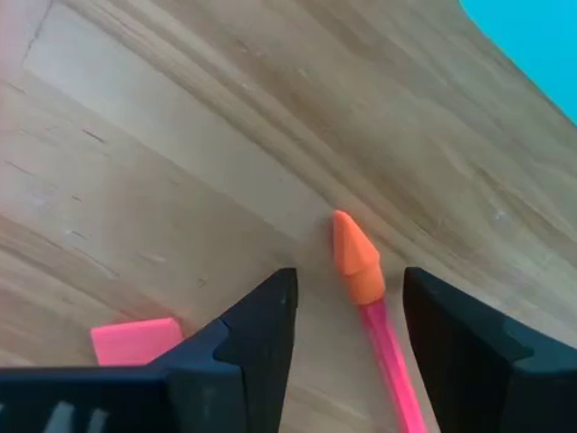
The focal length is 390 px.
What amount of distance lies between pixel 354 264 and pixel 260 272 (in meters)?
0.025

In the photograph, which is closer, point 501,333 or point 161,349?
point 501,333

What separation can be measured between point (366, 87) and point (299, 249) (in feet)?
0.148

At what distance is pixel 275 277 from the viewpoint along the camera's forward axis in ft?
0.325

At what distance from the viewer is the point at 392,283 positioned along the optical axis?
0.360 feet

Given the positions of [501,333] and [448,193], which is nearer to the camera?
[501,333]

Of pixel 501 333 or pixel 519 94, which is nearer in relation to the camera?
pixel 501 333

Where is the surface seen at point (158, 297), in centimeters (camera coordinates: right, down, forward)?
(-3.5, 2.2, 10.9)

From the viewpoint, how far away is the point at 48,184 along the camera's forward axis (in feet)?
0.327

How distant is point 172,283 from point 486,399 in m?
0.079

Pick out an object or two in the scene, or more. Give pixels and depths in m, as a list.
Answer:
- thin salmon-pink stick (360, 285): 0.106 m
- pink stick (379, 324): 0.111 m

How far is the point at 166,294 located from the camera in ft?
0.356

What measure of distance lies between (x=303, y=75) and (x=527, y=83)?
5.7cm

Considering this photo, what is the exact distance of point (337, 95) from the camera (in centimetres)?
9.6

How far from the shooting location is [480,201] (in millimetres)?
104

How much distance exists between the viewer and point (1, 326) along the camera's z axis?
10.9cm

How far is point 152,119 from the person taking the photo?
0.096m

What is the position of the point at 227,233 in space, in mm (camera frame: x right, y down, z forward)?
(-16, 5, 104)
